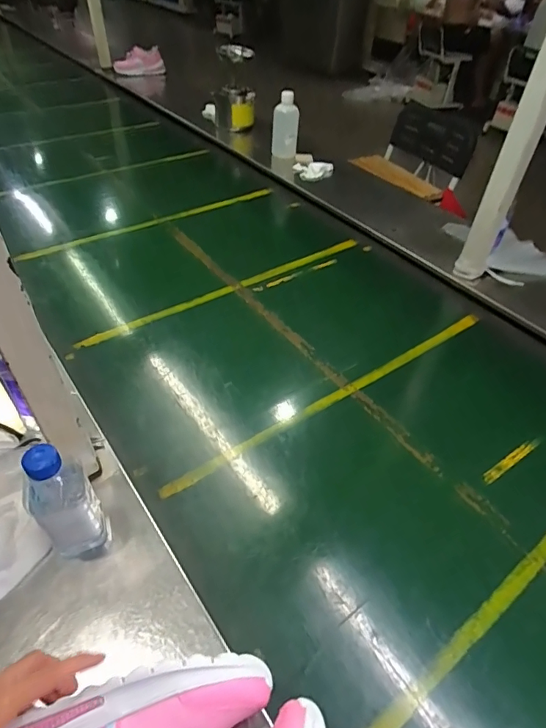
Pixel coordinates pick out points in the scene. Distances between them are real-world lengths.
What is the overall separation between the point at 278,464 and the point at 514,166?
65.8 centimetres

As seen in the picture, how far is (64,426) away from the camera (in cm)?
50.3

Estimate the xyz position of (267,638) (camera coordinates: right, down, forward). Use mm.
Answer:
(-6, 302, 489)

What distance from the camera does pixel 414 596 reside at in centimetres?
53.0

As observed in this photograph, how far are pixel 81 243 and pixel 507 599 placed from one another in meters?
1.051

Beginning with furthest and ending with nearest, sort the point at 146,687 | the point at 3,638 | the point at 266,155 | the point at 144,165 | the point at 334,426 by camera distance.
the point at 266,155, the point at 144,165, the point at 334,426, the point at 3,638, the point at 146,687

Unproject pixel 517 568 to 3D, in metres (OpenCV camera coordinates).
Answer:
(0.304, 0.254, 0.552)

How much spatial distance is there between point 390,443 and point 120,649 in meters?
0.432

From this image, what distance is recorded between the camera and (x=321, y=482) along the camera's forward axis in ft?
2.039

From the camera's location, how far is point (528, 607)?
523 millimetres

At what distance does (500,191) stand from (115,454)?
0.796m

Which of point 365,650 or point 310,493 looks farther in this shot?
point 310,493

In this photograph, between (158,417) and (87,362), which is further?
(87,362)

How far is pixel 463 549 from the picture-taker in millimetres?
571

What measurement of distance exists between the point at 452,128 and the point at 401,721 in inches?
63.92

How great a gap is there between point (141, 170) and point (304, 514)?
1.198m

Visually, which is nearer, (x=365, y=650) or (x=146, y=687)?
(x=146, y=687)

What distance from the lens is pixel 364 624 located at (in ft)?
1.653

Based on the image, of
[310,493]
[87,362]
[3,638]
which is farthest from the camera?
[87,362]

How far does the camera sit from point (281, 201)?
1.263 m

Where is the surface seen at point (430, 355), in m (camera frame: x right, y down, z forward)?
(0.337, -0.018, 0.951)

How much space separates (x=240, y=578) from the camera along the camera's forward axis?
0.534 m

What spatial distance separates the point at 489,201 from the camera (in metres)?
0.830
